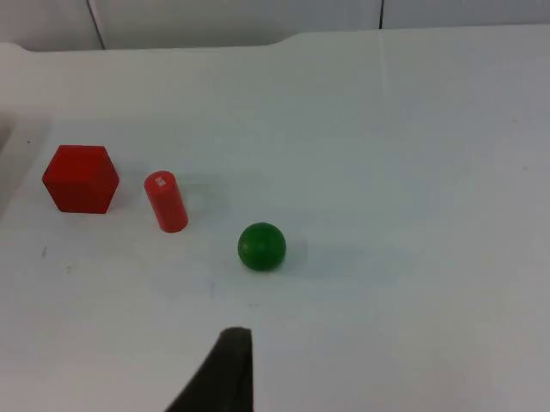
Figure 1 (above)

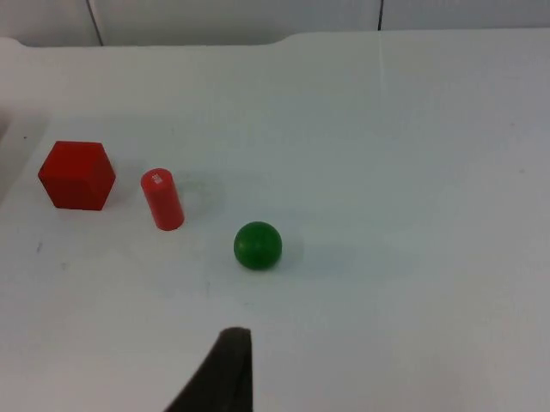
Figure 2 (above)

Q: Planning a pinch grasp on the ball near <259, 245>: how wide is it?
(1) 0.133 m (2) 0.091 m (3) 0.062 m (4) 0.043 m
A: 4
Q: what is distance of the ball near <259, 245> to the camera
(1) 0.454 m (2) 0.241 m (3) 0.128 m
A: 1
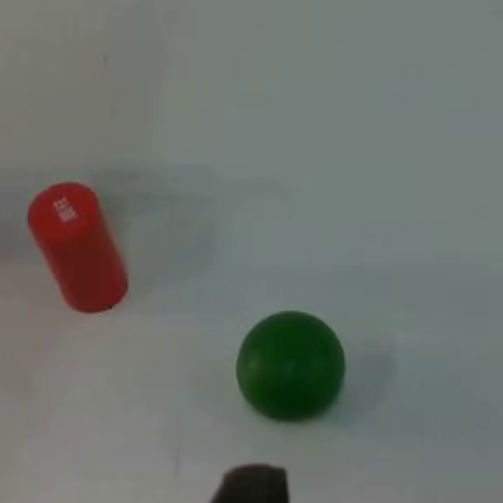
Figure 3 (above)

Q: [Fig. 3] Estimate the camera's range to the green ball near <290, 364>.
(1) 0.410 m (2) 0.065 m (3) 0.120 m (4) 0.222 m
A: 1
